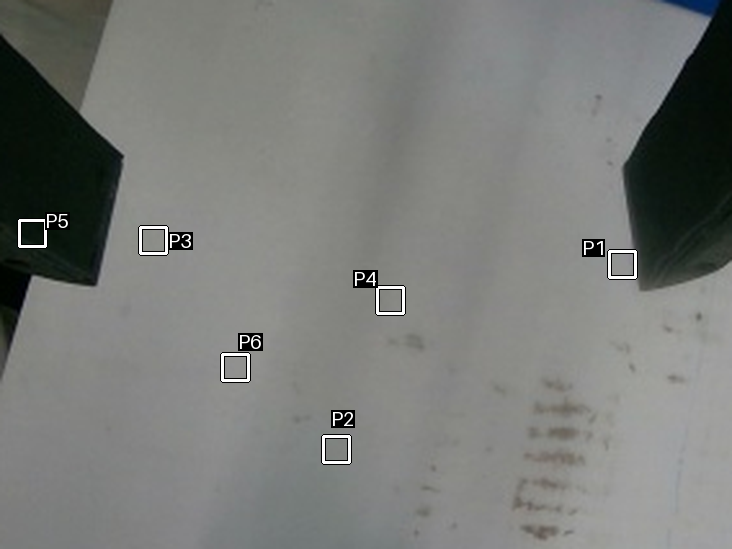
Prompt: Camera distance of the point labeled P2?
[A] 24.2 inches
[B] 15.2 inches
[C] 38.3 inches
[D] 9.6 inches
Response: D

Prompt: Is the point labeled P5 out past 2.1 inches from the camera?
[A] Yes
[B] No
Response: A

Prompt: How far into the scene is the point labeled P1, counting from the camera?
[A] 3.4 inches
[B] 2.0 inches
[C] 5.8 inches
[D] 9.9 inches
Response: D

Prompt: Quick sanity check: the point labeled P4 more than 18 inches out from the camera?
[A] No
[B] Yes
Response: A

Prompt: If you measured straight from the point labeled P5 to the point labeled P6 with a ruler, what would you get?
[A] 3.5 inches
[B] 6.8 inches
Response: B

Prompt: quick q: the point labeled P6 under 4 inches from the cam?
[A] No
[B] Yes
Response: A

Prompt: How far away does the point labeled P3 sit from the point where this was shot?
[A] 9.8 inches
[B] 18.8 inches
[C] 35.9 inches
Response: A

